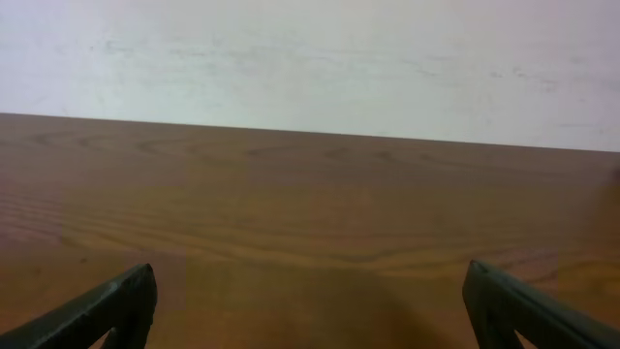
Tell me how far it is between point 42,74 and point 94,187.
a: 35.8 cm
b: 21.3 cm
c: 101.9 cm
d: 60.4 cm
a
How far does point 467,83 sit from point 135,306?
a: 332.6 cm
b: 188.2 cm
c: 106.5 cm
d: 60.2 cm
d
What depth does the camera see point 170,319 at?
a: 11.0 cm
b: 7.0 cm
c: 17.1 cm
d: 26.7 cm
d
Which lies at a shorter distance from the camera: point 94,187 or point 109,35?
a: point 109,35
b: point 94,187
b
